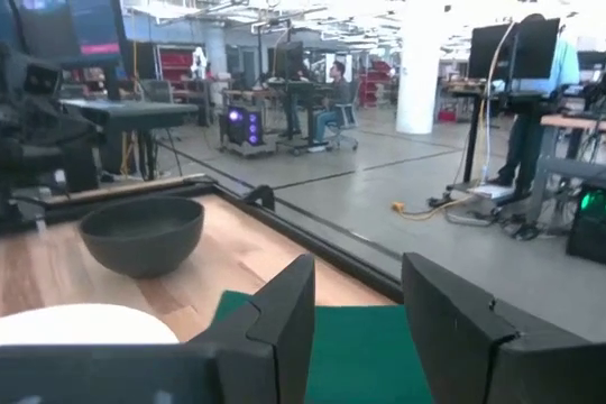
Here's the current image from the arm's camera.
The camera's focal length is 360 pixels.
Question: how much sideways and how much vertical for the gripper to target the green napkin at (x=366, y=370)
Roughly is fine. Reply in plain English.
Answer: Depth aside, aligning with the green napkin at (x=366, y=370) needs a move of 3 cm right and 19 cm down.

Question: how much further does the gripper need to advance to be level with the green napkin at (x=366, y=370)
Roughly is fine. Reply in plain English.
Answer: Ignoring sideways offset, the green napkin at (x=366, y=370) is ahead of the fingertips along the gripper's axis by 14 cm.

